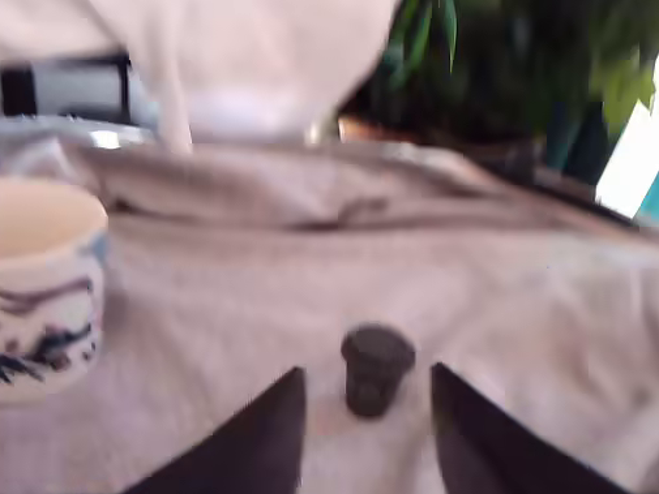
Could you estimate how much farther point <650, 447> is from the camera than the cup at <18, 279> (mm)? Return JSON. Answer: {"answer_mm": 56}
Depth ordering question: the capsule at <376, 366> in front of point <13, 41> relative to the camera? Return JSON. Answer: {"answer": true}
how far behind point <620, 454>, depth-wise, is point <269, 58> (mm)? Return JSON. Answer: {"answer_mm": 147}
Length of the straight line joining the cup at <18, 279> and the capsule at <376, 366> (mm)? Return JSON. Answer: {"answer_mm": 152}
What's the depth to point <192, 206> (mm)? Return JSON. Answer: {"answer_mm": 419}
